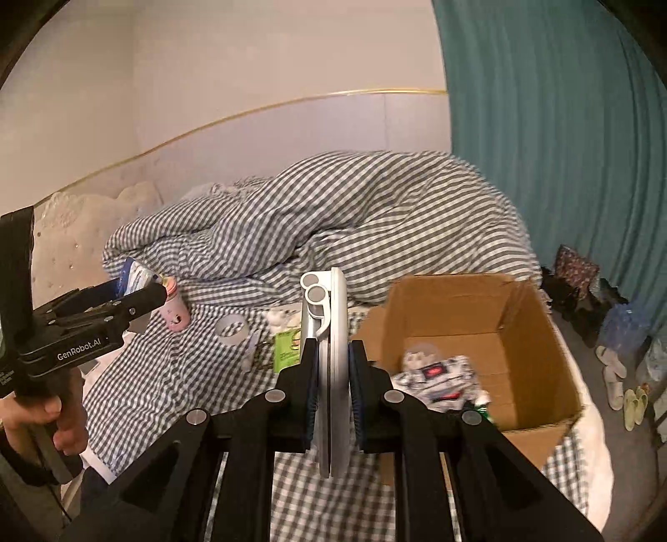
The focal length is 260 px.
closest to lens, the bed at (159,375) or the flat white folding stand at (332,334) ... the flat white folding stand
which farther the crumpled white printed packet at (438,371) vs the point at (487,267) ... the point at (487,267)
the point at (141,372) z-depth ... 49 cm
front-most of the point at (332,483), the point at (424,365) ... the point at (332,483)
